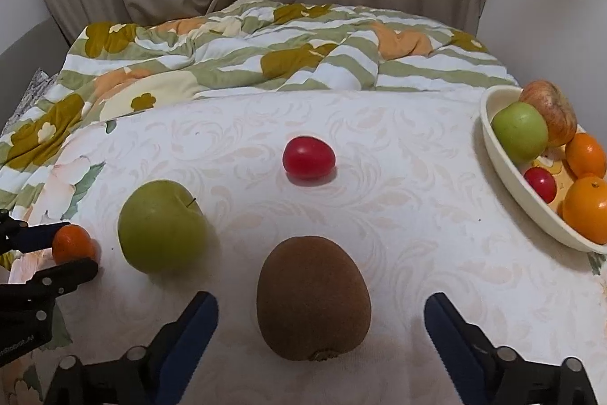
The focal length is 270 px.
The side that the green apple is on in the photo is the left.
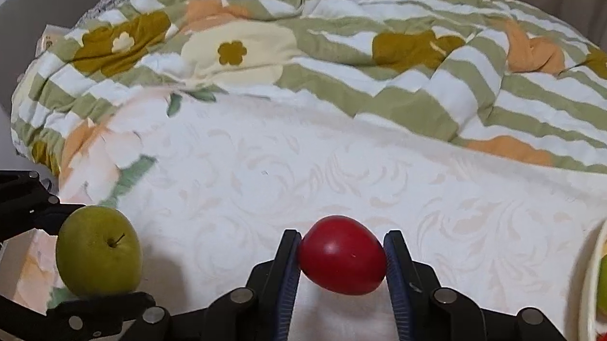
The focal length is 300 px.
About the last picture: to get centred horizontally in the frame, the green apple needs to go right.
